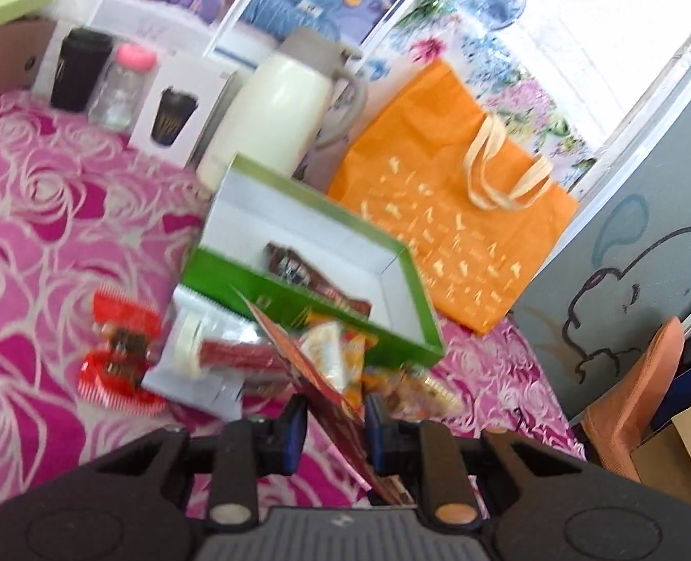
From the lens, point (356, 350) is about 346 mm away.
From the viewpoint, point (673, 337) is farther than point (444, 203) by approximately 310 mm.
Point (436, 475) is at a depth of 70 mm.
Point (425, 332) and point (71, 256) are 383 mm apart.
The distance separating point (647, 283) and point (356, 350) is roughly 1032 mm.
